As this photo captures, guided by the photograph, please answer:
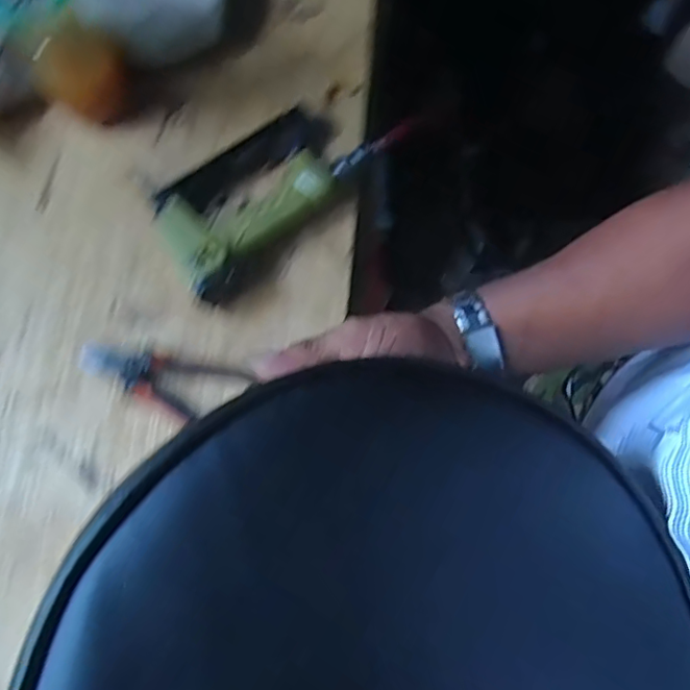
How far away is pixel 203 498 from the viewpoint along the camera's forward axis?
222mm

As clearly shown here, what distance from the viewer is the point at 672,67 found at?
3.429 feet

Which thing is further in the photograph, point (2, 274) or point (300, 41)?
point (300, 41)

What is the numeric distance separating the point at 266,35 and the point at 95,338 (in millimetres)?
370

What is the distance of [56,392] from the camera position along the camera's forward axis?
53.1cm

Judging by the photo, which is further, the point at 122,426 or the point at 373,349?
the point at 122,426

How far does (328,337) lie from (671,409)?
0.20 m

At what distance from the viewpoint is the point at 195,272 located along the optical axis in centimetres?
52.6

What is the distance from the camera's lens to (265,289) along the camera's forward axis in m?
0.56

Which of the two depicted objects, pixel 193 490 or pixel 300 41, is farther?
pixel 300 41

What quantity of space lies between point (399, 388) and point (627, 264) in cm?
18.0

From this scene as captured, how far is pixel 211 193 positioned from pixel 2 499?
1.097ft

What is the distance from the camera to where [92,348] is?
21.25 inches

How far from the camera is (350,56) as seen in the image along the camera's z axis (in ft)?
2.03

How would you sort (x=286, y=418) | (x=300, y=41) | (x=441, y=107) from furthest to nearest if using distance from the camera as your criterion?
(x=441, y=107) > (x=300, y=41) > (x=286, y=418)

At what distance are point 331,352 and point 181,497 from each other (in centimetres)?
14.0

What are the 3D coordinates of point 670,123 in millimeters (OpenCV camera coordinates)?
(771, -524, 1389)

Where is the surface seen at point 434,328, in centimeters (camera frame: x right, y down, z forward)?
(5.5, -1.0, 36.0)

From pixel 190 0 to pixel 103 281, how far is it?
0.31 metres

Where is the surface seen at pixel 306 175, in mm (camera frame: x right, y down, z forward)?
(-36, -158, 549)

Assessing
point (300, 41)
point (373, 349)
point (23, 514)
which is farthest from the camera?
point (300, 41)

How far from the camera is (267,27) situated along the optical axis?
63.5 cm

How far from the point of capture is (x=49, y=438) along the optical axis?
20.60 inches
